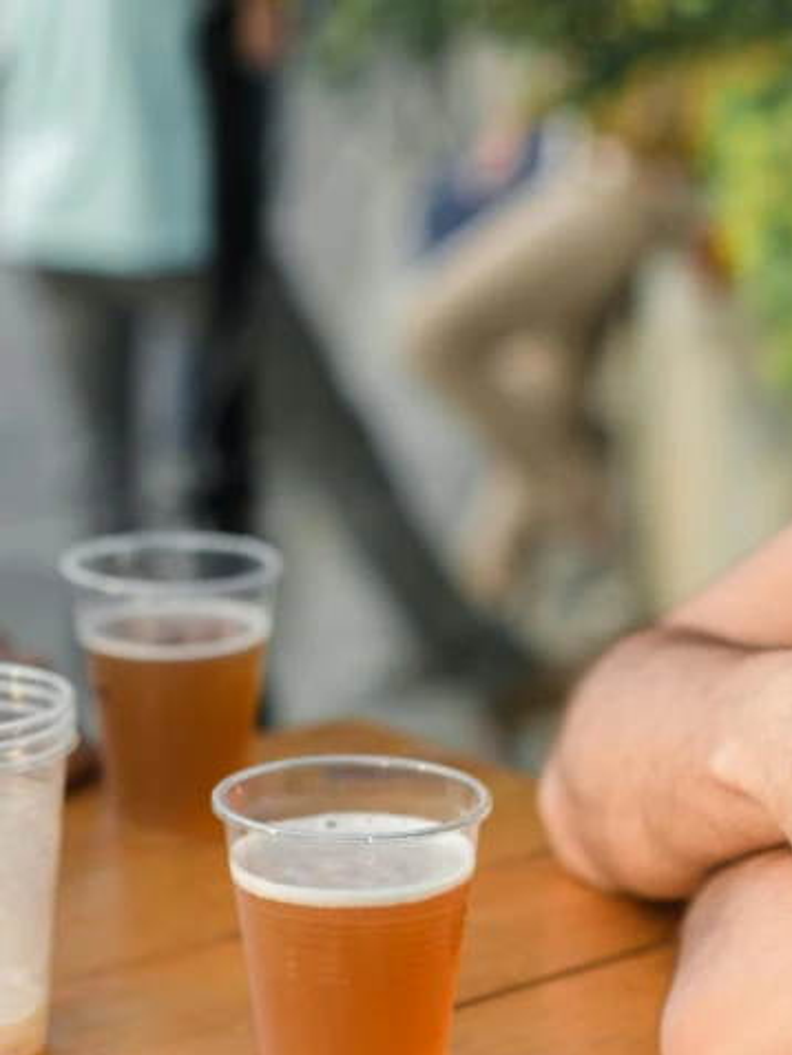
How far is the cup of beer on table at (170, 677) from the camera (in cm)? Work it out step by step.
Opposite edges: (170, 530), (170, 823)
Actual size: about 11.1 cm
Apparent size = 823 - 530 = 293 px
Focal length: about 3570 px
Distance = focal length * actual size / apparent size = 3570 * 11.1 / 293 = 135.2 cm
